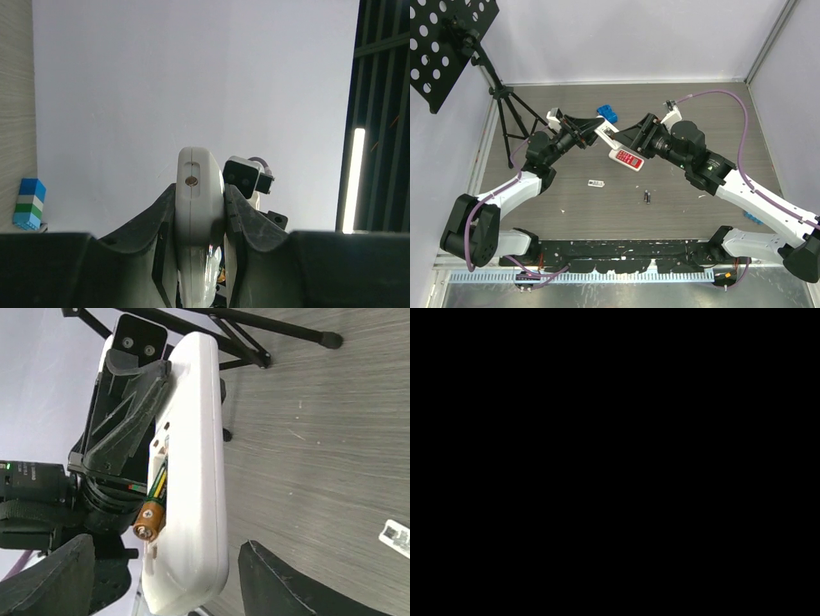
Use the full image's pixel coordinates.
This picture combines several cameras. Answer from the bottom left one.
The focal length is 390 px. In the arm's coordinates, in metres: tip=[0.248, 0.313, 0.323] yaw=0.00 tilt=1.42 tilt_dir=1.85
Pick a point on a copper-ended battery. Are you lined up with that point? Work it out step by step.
Copper-ended battery: pixel (148, 521)
Going straight down, the gripper lands at: (166, 546)
Gap right in the picture ≈ -0.007 m
Gap up in the picture ≈ 0.011 m
Picture right, in the arm's axes = (cos(yaw), sin(yaw)) = (cos(0.00), sin(0.00)) = (1.000, 0.000)
Picture up, in the arm's axes = (-sin(yaw), cos(yaw)) = (0.000, 1.000)
Move = gap right × picture right + gap up × picture up = -0.007 × (1.000, 0.000) + 0.011 × (0.000, 1.000) = (-0.007, 0.011) m
New position = tip + move = (0.248, 0.313) + (-0.007, 0.011) = (0.241, 0.324) m
Length of the move = √((-0.007)² + 0.011²) = 0.013 m
Lined up (within 0.02 m)? 0.013 < 0.02, so yes
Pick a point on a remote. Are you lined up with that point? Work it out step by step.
Remote: pixel (191, 465)
Going straight down, the gripper lands at: (166, 546)
Gap right in the picture ≈ 0.013 m
Gap up in the picture ≈ 0.029 m
Picture right, in the arm's axes = (cos(yaw), sin(yaw)) = (cos(0.00), sin(0.00)) = (1.000, 0.000)
Picture up, in the arm's axes = (-sin(yaw), cos(yaw)) = (0.000, 1.000)
Move = gap right × picture right + gap up × picture up = 0.013 × (1.000, 0.000) + 0.029 × (0.000, 1.000) = (0.013, 0.029) m
New position = tip + move = (0.248, 0.313) + (0.013, 0.029) = (0.261, 0.342) m
Length of the move = √(0.013² + 0.029²) = 0.032 m
Lined up (within 0.02 m)? 0.032 ≥ 0.02, so no
